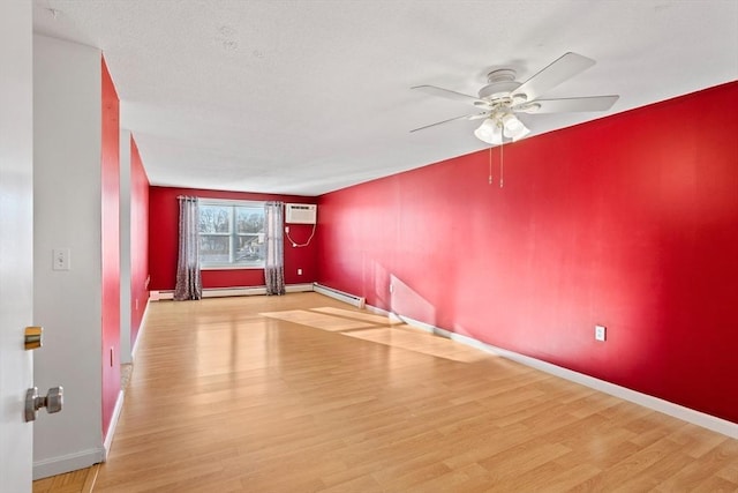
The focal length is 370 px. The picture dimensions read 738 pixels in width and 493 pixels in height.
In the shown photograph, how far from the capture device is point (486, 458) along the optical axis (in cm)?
210

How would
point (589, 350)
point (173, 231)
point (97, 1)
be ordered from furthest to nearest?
point (173, 231) → point (589, 350) → point (97, 1)

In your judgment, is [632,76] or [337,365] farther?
[337,365]

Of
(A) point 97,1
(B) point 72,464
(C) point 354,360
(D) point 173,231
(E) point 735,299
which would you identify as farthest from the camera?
(D) point 173,231

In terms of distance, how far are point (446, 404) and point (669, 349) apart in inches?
63.9

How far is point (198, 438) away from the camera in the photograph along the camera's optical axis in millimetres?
2268

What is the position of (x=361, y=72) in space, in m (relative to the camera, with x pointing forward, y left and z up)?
(2.20, 0.04, 1.03)

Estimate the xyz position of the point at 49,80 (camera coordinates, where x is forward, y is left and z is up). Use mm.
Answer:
(1881, 1619, 840)

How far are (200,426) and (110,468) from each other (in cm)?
52

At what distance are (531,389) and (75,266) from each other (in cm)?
326

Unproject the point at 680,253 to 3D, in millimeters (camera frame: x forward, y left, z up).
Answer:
(2586, -2170, -48)

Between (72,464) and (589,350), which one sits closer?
(72,464)

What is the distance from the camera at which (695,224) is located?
98.9 inches

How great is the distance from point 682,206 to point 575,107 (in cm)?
117

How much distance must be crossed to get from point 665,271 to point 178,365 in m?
4.15

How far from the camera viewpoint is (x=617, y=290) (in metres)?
2.94

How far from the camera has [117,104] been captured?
100 inches

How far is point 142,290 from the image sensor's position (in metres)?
5.21

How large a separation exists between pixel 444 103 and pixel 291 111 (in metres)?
1.16

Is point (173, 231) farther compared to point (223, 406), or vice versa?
point (173, 231)

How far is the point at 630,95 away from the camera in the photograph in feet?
8.36

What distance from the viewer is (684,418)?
2547mm

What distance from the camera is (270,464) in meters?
2.02
